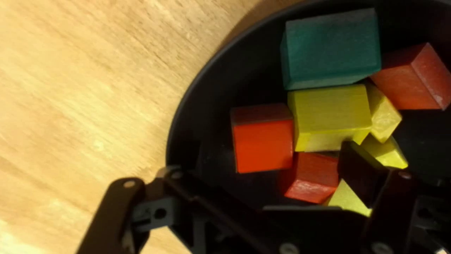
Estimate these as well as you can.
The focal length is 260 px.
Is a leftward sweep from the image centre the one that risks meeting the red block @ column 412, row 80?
no
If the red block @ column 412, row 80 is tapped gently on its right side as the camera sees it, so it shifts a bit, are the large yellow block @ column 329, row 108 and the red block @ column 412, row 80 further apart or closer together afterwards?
closer together
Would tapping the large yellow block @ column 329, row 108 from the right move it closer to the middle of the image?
yes
